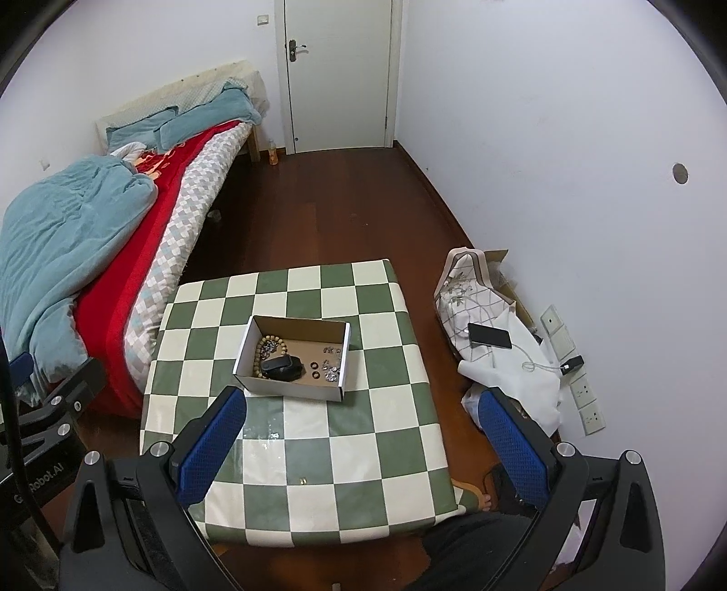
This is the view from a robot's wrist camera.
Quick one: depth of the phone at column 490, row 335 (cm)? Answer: 83.3 cm
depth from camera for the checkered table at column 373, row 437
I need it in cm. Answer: 43.2 cm
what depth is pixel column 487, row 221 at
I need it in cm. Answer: 112.0 cm
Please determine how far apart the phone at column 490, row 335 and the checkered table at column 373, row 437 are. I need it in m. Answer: 0.574 m
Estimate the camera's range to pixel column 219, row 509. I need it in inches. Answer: 13.1 in
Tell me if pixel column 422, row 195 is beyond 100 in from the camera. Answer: no
